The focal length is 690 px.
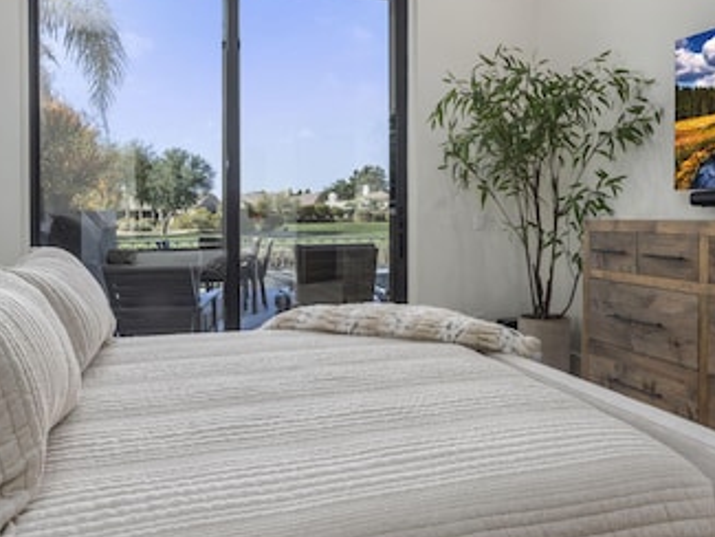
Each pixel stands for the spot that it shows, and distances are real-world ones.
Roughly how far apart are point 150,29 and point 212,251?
1.22 metres

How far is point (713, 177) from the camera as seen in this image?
2731mm

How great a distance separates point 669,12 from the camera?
10.0 ft

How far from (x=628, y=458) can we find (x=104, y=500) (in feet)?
2.56

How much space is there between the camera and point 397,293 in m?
4.13

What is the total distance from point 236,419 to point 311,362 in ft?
1.43

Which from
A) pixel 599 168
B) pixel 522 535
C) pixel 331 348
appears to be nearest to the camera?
pixel 522 535

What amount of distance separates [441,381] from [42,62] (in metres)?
2.95

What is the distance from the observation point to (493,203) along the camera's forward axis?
13.6ft

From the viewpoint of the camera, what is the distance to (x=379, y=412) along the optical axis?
1337mm

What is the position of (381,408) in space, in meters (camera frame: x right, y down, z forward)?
(0.05, 0.27, 1.36)

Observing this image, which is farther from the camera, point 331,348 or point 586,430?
point 331,348

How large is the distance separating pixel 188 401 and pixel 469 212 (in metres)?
2.93

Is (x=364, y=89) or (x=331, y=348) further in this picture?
(x=364, y=89)

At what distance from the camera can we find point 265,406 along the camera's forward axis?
1.41 metres

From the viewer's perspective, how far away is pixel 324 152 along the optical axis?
13.2ft

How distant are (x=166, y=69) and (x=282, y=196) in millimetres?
909

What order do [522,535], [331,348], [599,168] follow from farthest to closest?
[599,168]
[331,348]
[522,535]

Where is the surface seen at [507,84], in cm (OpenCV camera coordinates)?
(82, -100, 362)

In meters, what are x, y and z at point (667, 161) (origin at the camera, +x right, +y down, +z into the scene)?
(1.49, -0.51, 3.12)

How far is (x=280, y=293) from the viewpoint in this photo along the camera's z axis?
158 inches

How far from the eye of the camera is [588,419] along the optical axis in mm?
1254

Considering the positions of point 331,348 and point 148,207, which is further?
point 148,207
